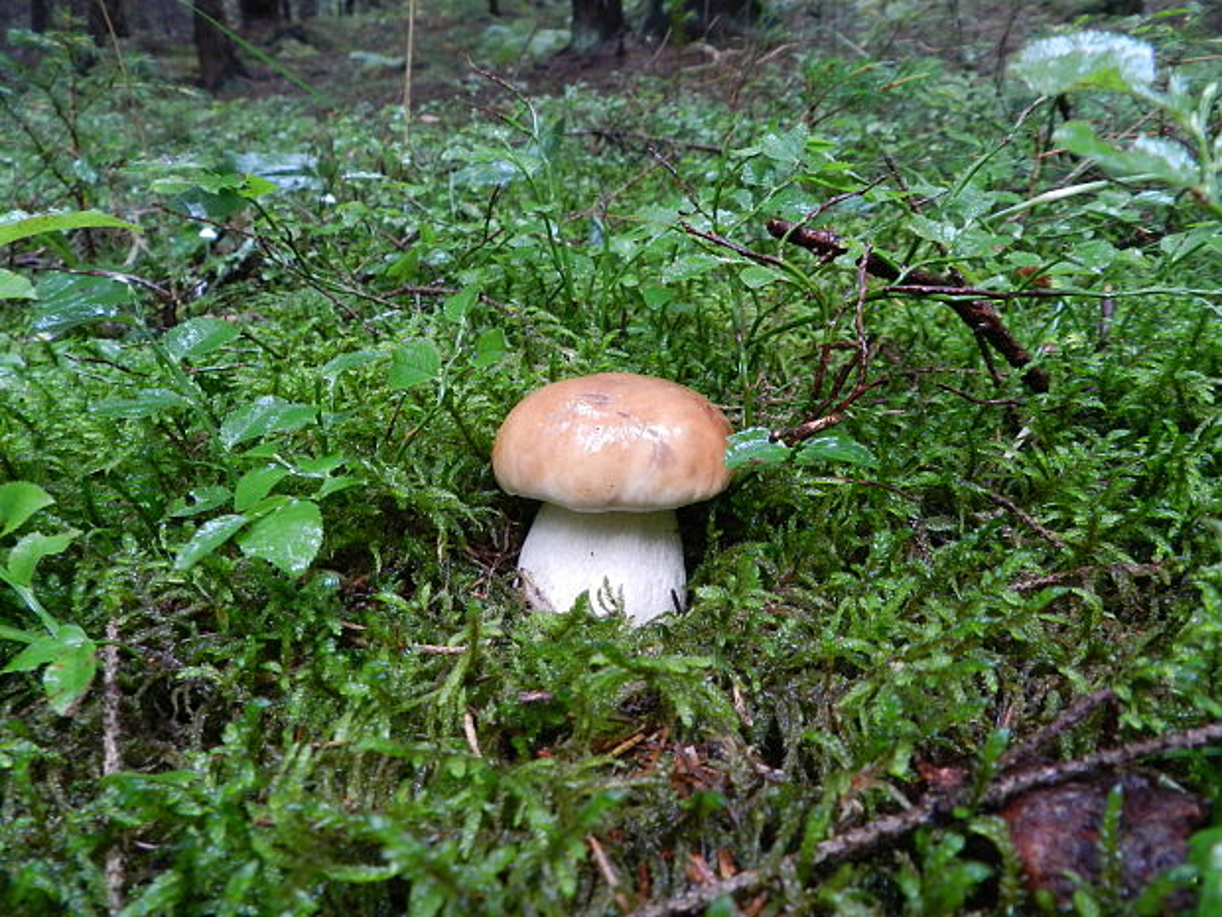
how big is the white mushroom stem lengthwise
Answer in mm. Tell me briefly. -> 61mm, roughly.
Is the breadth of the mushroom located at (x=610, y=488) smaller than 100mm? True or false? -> true
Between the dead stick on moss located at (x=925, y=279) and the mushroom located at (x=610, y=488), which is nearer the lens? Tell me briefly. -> I'd say the mushroom.
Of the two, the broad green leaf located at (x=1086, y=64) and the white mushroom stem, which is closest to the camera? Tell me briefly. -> It's the broad green leaf.
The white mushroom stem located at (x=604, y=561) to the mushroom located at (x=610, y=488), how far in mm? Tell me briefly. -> The distance is about 42mm.
